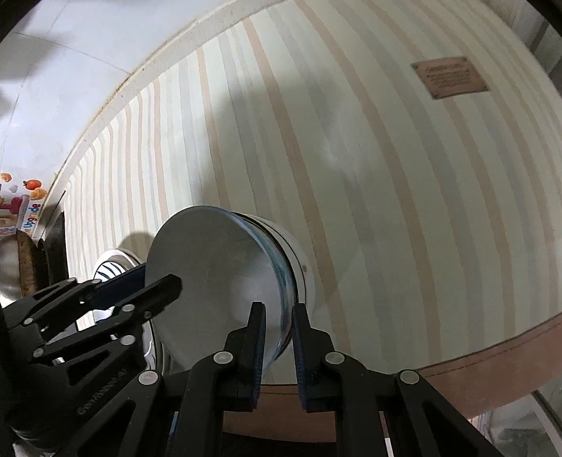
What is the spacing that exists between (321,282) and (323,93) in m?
0.18

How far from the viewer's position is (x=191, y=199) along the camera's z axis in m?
0.27

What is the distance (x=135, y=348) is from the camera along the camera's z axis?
8.9cm

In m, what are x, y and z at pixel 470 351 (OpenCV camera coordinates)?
(0.169, 0.103, 0.146)

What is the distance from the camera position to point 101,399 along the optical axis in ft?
0.19

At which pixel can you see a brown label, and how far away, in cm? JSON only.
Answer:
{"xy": [450, 77], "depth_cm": 16.1}

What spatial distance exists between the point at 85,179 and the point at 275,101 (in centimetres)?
46.6

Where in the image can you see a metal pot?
(13,264)

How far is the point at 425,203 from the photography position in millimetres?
175

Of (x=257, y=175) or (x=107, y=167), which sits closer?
(x=257, y=175)

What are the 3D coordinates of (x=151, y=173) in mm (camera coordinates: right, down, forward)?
(-182, -80, 305)

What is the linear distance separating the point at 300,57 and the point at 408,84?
12.0 centimetres

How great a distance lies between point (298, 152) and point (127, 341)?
200 millimetres

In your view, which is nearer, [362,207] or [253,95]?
[362,207]

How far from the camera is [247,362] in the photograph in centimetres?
7.2

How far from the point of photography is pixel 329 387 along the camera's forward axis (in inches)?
2.45

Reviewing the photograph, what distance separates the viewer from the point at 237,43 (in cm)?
26.1

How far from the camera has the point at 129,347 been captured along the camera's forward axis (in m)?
0.09

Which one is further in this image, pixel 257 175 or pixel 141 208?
pixel 141 208
